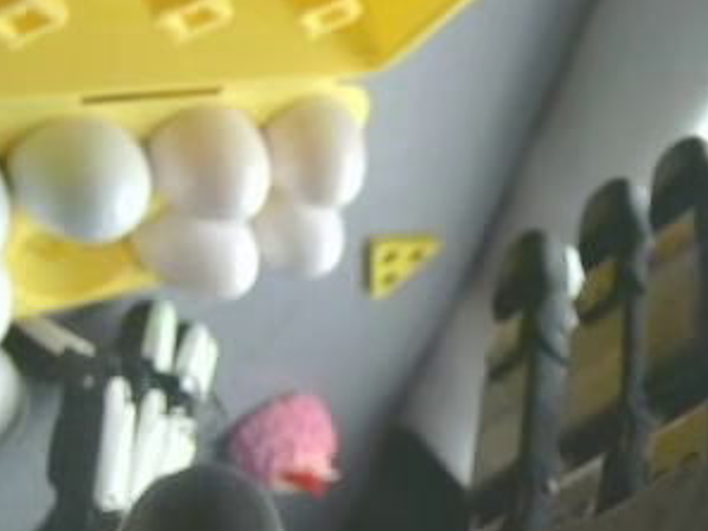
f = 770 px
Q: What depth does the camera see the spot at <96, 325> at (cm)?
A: 36.1 cm
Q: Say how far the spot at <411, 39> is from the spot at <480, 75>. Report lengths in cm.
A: 11.1 cm
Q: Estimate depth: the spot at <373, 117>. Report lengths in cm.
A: 36.4 cm
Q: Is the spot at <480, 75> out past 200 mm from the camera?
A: yep
